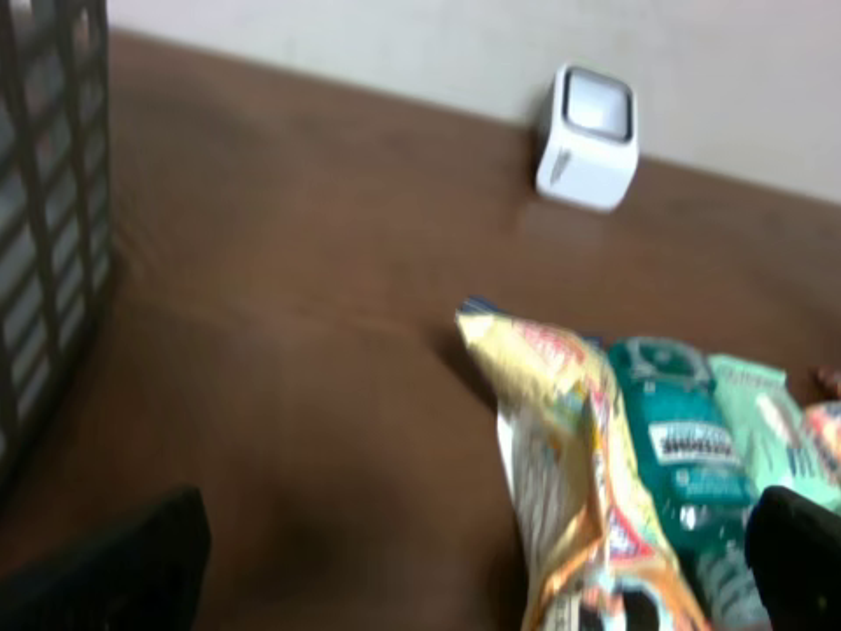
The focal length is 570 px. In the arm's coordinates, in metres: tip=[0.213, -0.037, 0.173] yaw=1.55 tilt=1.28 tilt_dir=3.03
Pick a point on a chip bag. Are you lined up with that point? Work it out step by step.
Chip bag: at (584, 491)
Spot straight below the gripper: below the image
Gap right in the image ~ 0.090 m
Gap up in the image ~ 0.085 m
Image right, in the arm's axes = (cos(yaw), sin(yaw)) = (cos(1.55), sin(1.55)) = (0.021, 1.000)
Image up, in the arm's axes = (-sin(yaw), cos(yaw)) = (-1.000, 0.021)
Move = gap right * image right + gap up * image up = 0.090 * (0.021, 1.000) + 0.085 * (-1.000, 0.021) = (-0.083, 0.092) m
Goal = tip + move = (0.213, -0.037) + (-0.083, 0.092) = (0.130, 0.055) m
Distance to move = sqrt((-0.083)**2 + 0.092**2) = 0.124 m
Lined up (within 0.02 m)? 0.124 >= 0.02, so no
